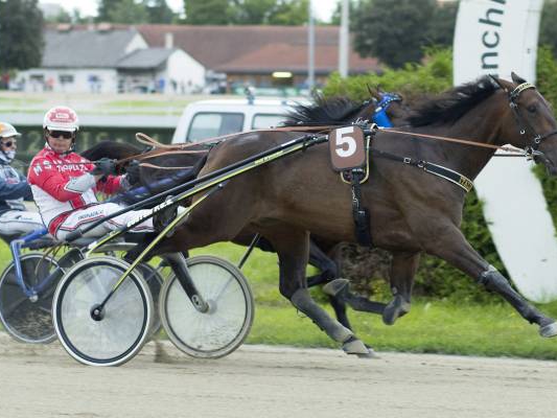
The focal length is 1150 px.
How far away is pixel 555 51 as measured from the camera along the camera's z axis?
43995 millimetres

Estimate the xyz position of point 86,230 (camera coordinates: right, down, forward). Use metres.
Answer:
(-1.20, 0.13, 7.20)

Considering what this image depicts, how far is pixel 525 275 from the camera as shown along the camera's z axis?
9208 millimetres

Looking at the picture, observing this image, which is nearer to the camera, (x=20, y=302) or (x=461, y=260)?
(x=461, y=260)

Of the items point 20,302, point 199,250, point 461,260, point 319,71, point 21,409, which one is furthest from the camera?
point 319,71

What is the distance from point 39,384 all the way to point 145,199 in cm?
167

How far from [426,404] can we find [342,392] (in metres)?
0.53

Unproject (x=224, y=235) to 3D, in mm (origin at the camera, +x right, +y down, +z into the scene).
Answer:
(-341, 167, 7218)

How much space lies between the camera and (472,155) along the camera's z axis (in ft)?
23.0

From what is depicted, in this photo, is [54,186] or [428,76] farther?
[428,76]

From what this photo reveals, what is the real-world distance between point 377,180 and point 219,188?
0.98 meters

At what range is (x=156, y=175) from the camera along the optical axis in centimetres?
818

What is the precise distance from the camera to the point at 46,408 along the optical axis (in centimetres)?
558

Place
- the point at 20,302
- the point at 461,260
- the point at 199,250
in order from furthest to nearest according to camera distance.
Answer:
1. the point at 199,250
2. the point at 20,302
3. the point at 461,260

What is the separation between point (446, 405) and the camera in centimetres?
568

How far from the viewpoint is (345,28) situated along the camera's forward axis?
2705 centimetres

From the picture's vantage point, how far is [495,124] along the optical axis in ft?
23.1

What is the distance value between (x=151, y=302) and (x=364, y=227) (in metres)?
1.37

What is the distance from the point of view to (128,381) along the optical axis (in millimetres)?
6332

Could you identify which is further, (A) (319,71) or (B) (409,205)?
(A) (319,71)

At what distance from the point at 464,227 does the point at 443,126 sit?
7.77 feet

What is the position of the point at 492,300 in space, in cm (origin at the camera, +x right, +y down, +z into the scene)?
(175, 75, 938)

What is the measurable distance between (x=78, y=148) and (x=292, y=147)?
14956 millimetres
